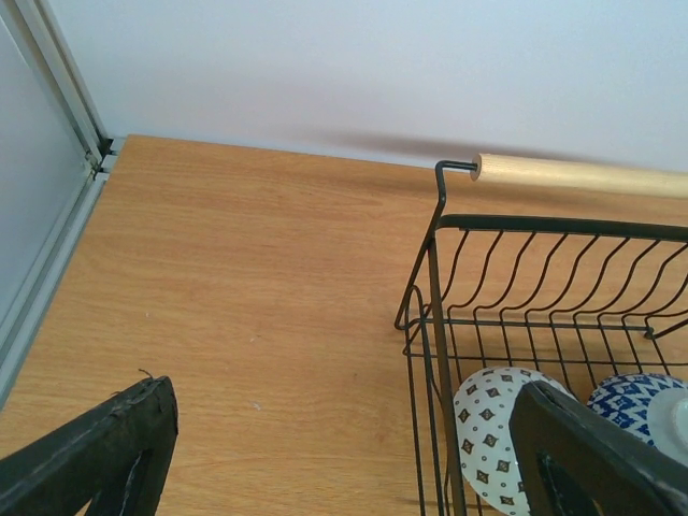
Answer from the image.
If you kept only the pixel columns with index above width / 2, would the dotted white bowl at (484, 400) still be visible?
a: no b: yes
b
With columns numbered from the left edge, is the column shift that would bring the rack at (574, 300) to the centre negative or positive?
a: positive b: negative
b
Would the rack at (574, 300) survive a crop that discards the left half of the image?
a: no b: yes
b
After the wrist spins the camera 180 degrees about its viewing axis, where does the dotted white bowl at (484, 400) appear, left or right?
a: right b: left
b
